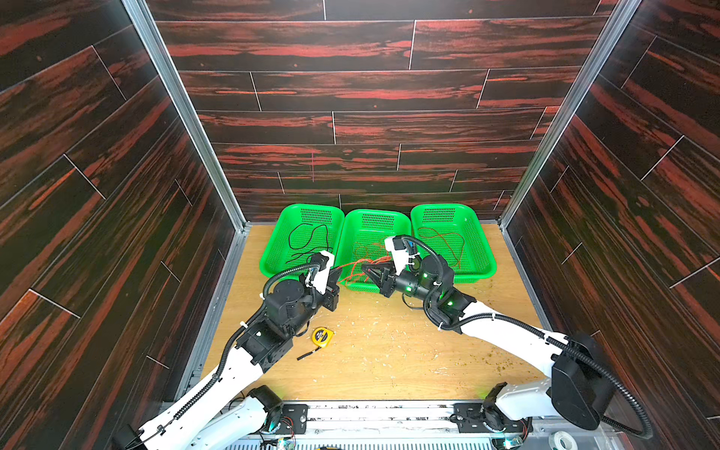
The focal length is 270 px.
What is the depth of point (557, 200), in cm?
92.6
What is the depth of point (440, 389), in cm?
81.1
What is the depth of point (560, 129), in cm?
90.1
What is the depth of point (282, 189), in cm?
110.1
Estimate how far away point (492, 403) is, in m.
0.65
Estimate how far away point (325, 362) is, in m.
0.85
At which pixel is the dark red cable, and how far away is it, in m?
(459, 264), 1.066 m
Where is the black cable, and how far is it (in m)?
(327, 246), 1.134 m
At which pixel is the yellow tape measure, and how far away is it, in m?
(322, 336), 0.885 m
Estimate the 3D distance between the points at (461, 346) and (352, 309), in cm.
37.8
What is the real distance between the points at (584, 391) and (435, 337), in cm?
50.9
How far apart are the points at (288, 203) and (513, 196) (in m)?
0.93
